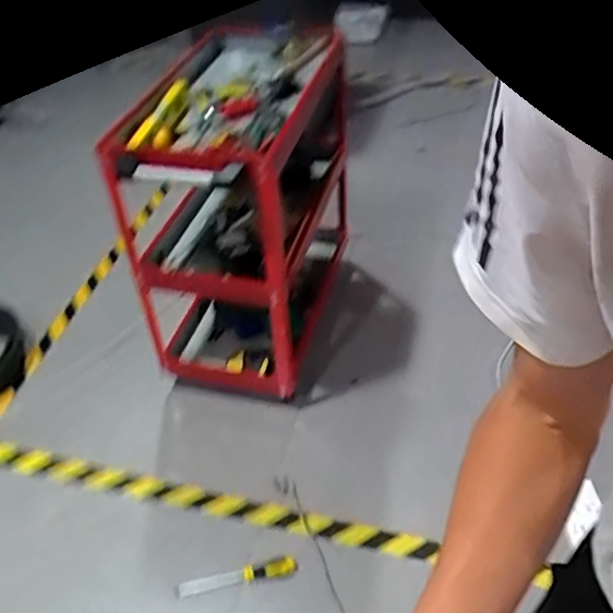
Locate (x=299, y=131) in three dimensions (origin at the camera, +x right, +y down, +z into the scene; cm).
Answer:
(-1.4, -33.9, 119.3)

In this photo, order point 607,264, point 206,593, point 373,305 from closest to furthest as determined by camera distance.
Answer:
point 607,264, point 206,593, point 373,305

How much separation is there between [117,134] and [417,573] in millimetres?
1033

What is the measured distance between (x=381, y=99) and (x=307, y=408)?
4.029ft

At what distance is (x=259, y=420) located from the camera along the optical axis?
147.3cm

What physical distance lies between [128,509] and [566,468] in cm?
113.8

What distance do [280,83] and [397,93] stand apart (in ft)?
3.339

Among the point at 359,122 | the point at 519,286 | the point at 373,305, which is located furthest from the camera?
the point at 359,122

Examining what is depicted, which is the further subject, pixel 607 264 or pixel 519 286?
pixel 519 286

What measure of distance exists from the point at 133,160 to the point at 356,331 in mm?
823

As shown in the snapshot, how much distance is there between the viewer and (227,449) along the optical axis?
1429mm

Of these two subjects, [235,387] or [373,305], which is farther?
[373,305]

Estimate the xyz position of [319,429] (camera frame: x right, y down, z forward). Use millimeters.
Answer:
(30, 296, 1483)

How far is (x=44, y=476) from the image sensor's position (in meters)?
1.420

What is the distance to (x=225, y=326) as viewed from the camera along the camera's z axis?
1.629m

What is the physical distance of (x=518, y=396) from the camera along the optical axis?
1.359 feet

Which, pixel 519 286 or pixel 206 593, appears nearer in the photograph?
pixel 519 286

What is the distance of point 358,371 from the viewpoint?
5.290 ft

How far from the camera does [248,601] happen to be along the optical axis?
1.173 metres

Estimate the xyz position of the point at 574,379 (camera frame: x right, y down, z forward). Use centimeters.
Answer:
(17.8, 4.8, 40.8)

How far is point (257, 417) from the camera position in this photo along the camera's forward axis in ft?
4.846

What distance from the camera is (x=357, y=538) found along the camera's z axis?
128.2cm

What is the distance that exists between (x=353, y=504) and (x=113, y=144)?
2.899ft
